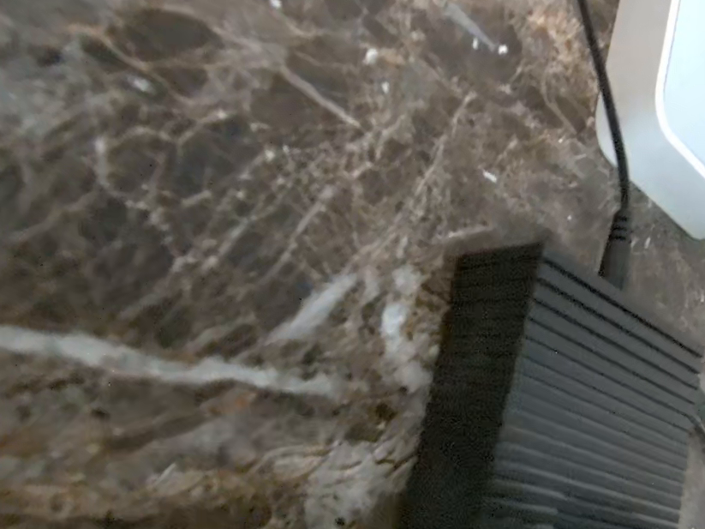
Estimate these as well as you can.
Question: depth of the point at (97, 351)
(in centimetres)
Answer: 10.1 centimetres

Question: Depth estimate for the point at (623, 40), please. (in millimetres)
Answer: 163 millimetres

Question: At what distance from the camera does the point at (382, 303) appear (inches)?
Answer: 4.8 inches

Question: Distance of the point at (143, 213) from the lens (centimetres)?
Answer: 10.6 centimetres

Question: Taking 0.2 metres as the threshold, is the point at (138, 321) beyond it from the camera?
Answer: no

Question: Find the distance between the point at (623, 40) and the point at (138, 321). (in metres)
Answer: 0.147 metres

